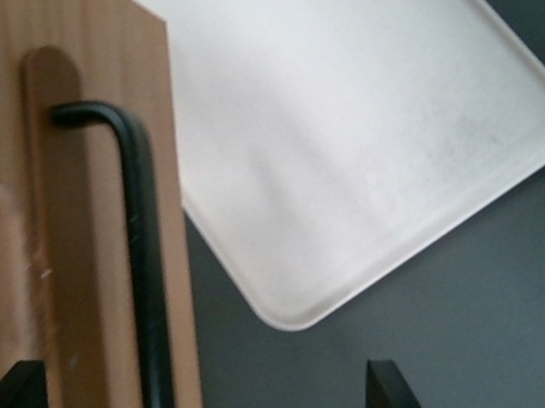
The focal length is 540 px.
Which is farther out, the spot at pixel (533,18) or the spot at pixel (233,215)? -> The spot at pixel (233,215).
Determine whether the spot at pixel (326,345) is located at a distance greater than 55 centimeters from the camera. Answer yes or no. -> No.
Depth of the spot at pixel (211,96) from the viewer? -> Roughly 44.3 centimeters.
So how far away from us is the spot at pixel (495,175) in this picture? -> Roughly 38.8 centimeters.
